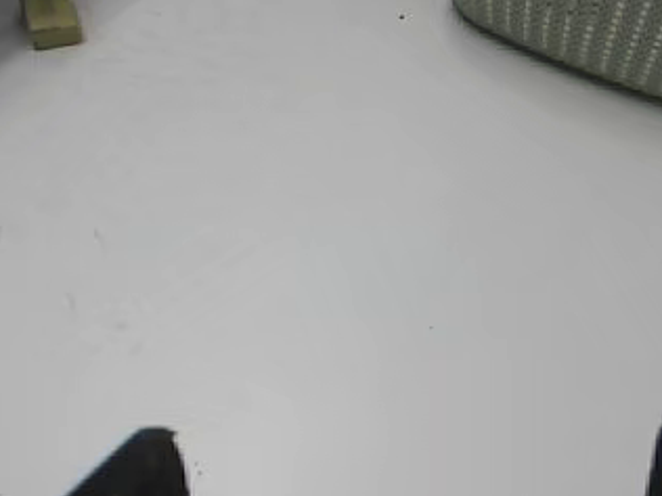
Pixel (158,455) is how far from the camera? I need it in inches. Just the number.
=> 4.3
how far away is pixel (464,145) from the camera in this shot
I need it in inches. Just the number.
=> 18.5
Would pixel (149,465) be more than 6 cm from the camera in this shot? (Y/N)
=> Y
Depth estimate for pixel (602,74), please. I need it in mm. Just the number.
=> 493
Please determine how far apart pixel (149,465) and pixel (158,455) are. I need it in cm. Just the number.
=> 0.3
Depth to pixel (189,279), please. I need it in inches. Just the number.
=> 16.4
